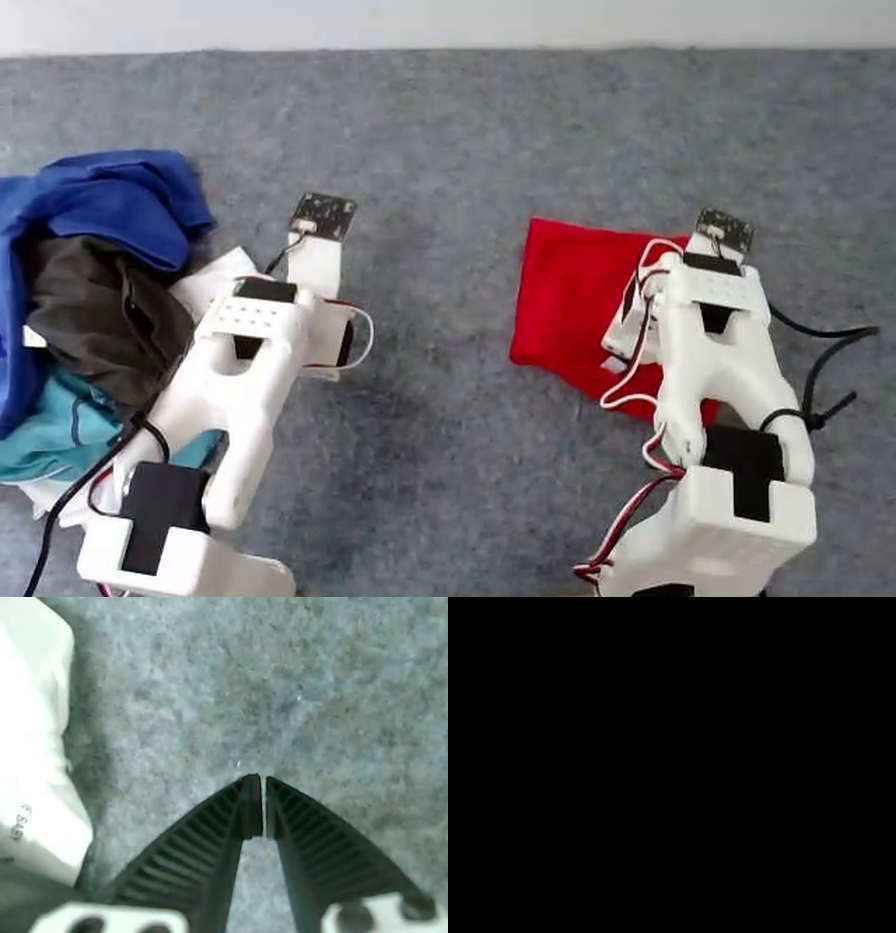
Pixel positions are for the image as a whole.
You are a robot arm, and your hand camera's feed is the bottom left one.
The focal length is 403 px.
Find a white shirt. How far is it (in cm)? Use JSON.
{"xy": [31, 763], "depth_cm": 11.0}
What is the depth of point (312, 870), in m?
0.089
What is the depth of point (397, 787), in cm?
13.1
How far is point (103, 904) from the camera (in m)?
0.078
